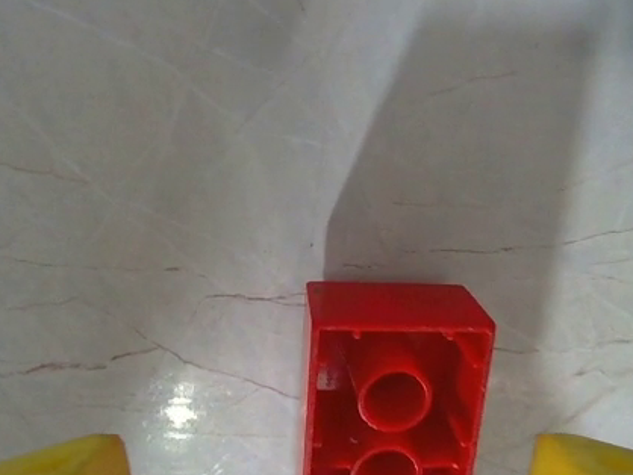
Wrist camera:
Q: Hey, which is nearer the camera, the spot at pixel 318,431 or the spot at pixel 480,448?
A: spot at pixel 318,431
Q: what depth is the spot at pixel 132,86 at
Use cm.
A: 11
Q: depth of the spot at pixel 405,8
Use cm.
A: 11
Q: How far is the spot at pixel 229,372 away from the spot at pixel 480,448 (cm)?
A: 6
